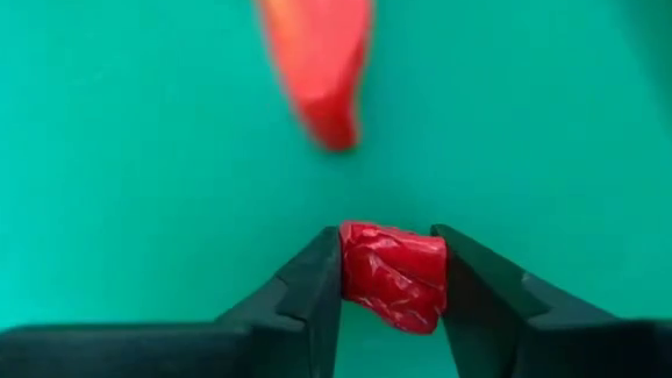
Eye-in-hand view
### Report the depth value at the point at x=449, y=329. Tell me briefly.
It's about 9.1 centimeters away.

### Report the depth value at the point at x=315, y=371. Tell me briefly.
It's about 6.9 centimeters away.

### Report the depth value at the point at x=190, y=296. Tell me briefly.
It's about 12.1 centimeters away.

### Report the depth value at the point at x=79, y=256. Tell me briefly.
It's about 12.1 centimeters away.

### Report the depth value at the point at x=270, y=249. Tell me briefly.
It's about 12.2 centimeters away.

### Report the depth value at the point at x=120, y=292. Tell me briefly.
It's about 12.1 centimeters away.

